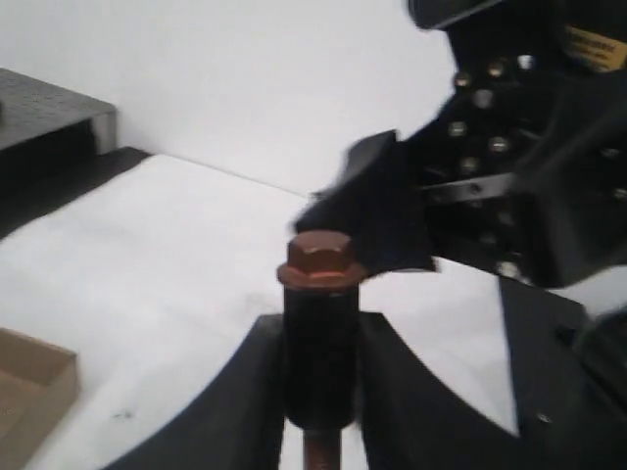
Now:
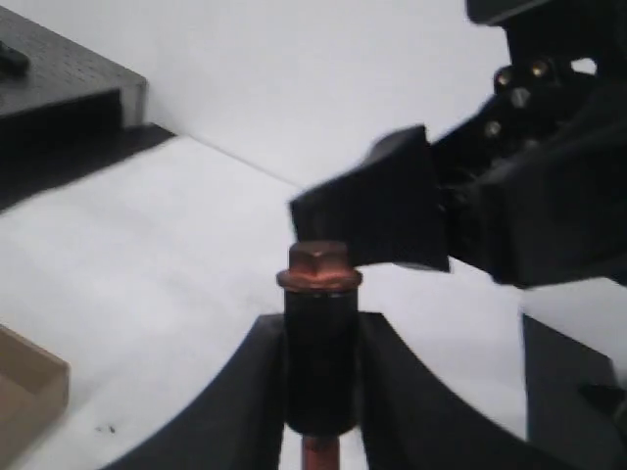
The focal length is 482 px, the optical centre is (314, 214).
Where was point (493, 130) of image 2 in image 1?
moved
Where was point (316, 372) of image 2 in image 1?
moved
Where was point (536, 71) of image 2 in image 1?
moved
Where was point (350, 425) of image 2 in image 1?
on the gripper
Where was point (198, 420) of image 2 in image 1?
on the gripper
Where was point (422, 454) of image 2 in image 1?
on the gripper
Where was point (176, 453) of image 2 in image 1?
on the gripper
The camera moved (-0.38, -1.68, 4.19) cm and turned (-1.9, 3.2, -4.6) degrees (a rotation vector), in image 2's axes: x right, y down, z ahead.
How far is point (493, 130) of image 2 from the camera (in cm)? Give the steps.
In image 1: it moved, so can't triangulate
Depth ≈ 16.3 cm
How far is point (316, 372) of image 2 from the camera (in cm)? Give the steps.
In image 1: it moved, so can't triangulate
Depth ≈ 10.7 cm
